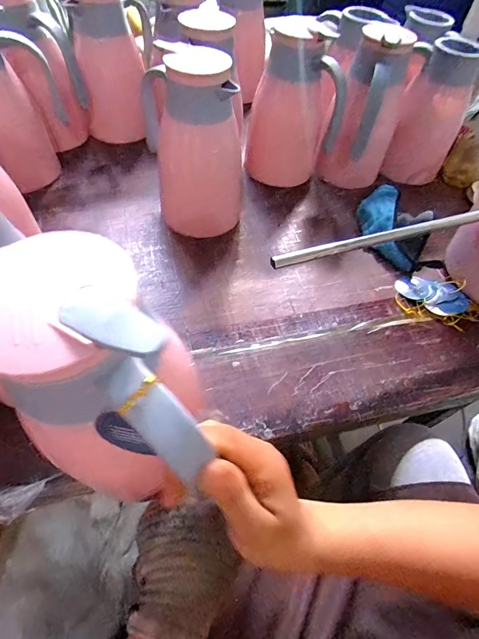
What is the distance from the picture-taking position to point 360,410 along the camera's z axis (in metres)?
0.463

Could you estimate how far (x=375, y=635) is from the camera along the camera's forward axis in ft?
1.324

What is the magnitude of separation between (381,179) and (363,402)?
534 millimetres

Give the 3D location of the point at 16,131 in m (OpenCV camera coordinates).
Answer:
(-0.382, -0.322, 0.613)

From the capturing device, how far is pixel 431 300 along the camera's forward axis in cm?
57.4

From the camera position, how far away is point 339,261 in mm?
615

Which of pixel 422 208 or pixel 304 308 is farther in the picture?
pixel 422 208

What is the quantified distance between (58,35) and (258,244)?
48.3 cm

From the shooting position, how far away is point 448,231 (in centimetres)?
57.9

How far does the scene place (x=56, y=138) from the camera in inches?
27.89

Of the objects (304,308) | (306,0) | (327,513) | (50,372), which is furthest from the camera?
(306,0)

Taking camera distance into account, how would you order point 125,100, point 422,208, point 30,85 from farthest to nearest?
point 422,208 → point 125,100 → point 30,85

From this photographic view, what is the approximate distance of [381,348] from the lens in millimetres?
521

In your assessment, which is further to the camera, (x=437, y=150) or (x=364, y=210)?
(x=437, y=150)

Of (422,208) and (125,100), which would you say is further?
(422,208)

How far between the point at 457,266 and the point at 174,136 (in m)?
0.496

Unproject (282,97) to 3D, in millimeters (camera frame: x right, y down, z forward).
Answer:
(79, -408, 660)

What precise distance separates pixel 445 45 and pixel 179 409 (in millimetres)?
780

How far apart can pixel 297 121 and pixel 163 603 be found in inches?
29.81

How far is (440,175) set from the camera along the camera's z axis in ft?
2.648

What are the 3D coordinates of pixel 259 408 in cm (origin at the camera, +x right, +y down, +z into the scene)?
(2.5, 11.2, 45.2)

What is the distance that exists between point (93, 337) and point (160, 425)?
56mm

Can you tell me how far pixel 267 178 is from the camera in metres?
0.796
